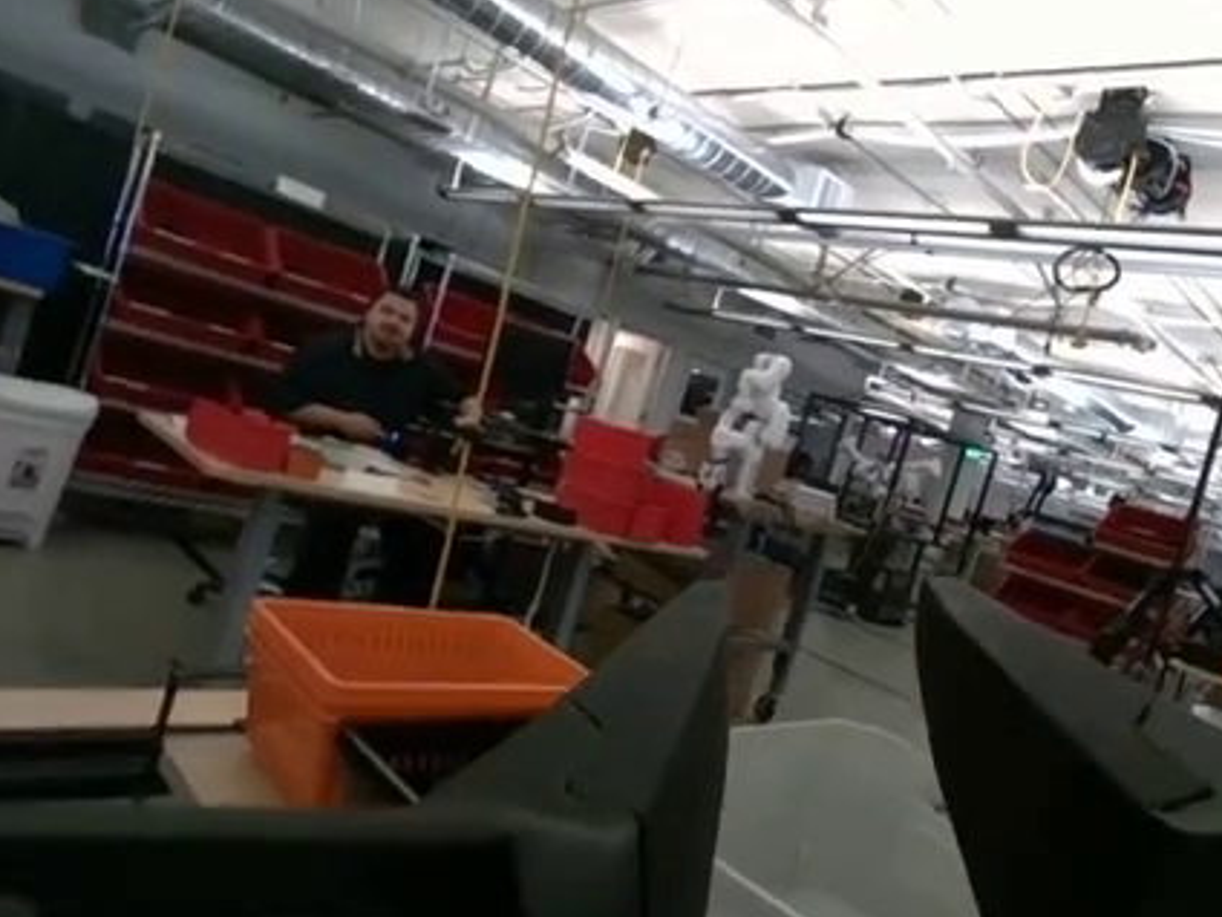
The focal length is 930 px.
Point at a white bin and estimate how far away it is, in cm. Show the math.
Location: (15, 457)
Edge pixels: (3, 541), (30, 379)
Apparent size = sqrt((30 - 3)**2 + (541 - 379)**2) = 164 px
True size ~ 56.8 cm
Depth = focal length * true size / apparent size = 930 * 56.8 / 164 = 322.1 cm
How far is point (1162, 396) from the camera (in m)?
4.576
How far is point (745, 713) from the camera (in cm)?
358.7
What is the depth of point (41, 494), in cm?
319.9
